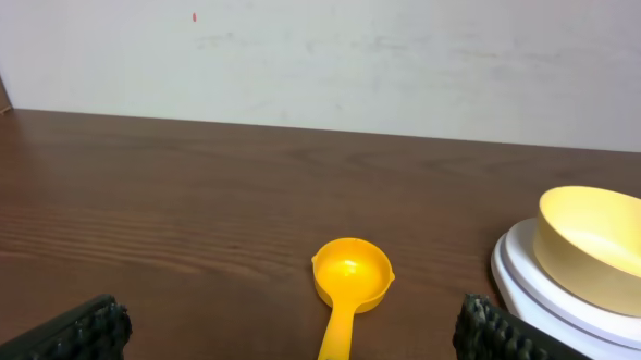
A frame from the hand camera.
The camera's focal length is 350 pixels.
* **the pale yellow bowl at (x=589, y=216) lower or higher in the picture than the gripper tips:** Higher.
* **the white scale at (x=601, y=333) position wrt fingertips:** Right: 219 millimeters, then down: 127 millimeters, then forward: 110 millimeters.
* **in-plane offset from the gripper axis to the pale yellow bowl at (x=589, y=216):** Right: 263 millimeters, then down: 84 millimeters.
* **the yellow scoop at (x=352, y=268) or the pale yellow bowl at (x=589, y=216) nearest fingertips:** The yellow scoop.
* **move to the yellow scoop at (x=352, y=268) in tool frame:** Right: 51 millimeters, then down: 127 millimeters, then forward: 184 millimeters.
